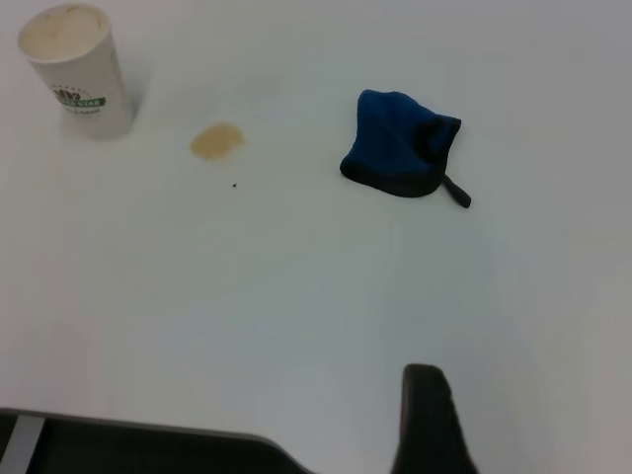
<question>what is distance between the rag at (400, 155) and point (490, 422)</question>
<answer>26.3 centimetres</answer>
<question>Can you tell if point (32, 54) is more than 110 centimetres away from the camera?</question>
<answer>no</answer>
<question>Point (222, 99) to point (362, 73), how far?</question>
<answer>15.7 centimetres</answer>
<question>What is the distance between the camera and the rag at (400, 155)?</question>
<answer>59.3 centimetres</answer>
